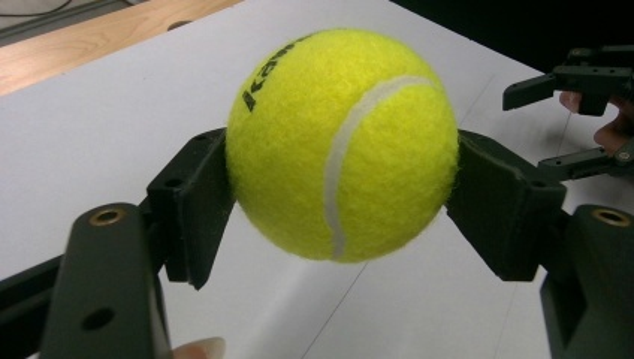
distance camera the spot at pixel column 616, row 174
Measure in cm.
23.2 cm
If I drew a straight line from the spot at pixel column 504, row 241 to the spot at pixel column 536, row 256, how long would it be in cm?
0.8 cm
How far does the spot at pixel column 595, row 298 lie from the point of view of this shot in cm?
5.6 cm
What's the range from the camera to the spot at pixel column 413, row 135 in cm?
8.1 cm
Tell me the distance between the spot at pixel column 595, row 298 and the spot at pixel column 196, row 219. Measure in cm.
8.2 cm
Give the 3D distance separating the spot at pixel column 616, row 174 and the spot at pixel column 507, row 243. Measure in cm.
22.7 cm
depth from camera for the spot at pixel column 504, row 241
Measure in cm.
8.1 cm
In this picture, how far from the camera is the spot at pixel column 507, row 243 in cm?
8.1 cm
